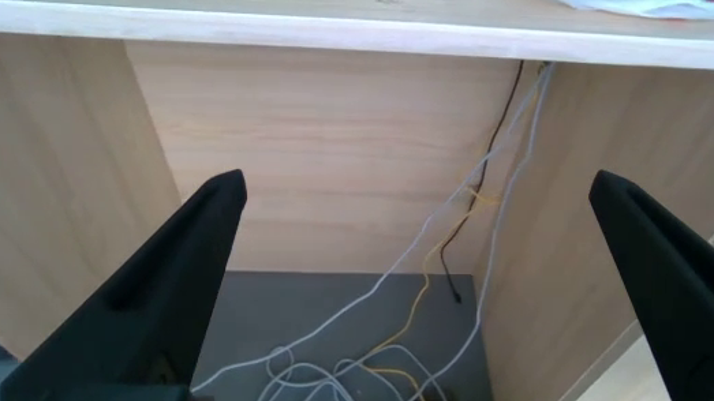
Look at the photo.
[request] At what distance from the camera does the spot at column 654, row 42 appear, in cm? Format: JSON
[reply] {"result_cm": 24.1}
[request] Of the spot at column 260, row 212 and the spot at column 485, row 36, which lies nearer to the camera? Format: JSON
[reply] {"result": "spot at column 485, row 36"}
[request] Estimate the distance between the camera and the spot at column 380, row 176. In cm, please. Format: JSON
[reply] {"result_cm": 96.0}
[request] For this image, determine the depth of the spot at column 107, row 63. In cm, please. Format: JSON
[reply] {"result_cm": 72.4}
